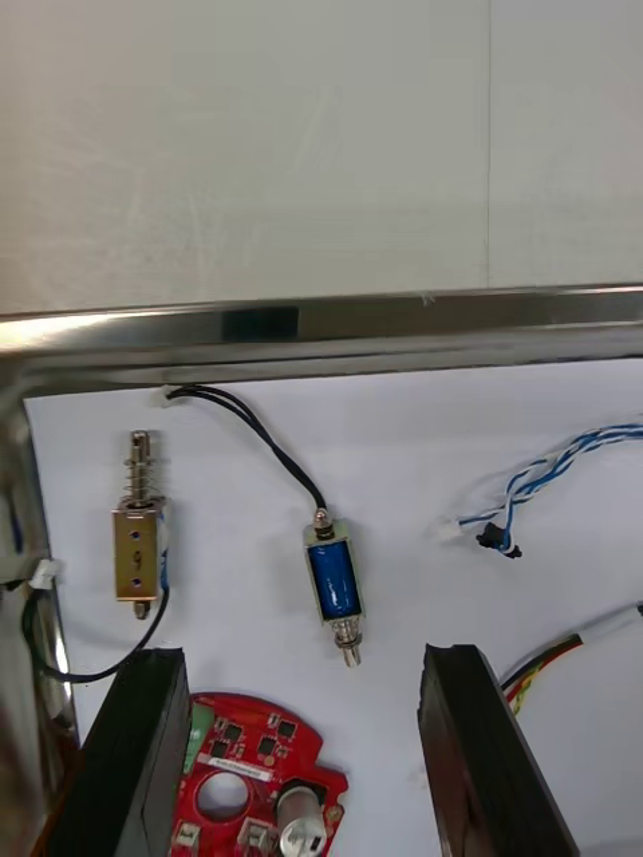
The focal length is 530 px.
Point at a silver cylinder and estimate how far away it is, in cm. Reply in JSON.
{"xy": [300, 820], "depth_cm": 17.6}
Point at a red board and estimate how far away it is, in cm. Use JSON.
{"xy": [268, 747], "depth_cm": 18.7}
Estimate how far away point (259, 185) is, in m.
0.163
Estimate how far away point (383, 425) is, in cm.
17.7
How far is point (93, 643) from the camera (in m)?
0.179
